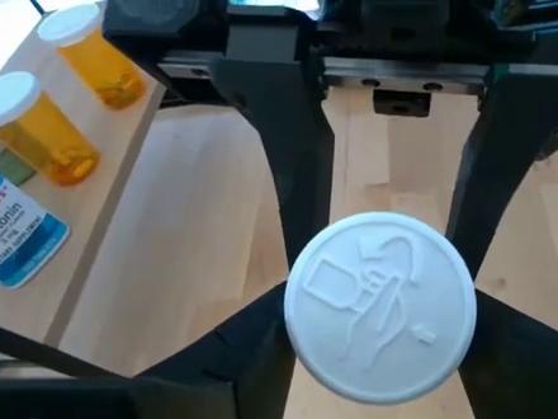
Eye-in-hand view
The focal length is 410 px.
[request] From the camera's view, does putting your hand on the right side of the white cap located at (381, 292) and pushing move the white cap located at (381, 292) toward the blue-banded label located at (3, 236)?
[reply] Yes.
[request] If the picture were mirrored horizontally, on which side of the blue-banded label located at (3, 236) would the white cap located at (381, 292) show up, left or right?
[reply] Left.
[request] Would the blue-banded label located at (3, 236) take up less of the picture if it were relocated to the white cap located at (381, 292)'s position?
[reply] No.
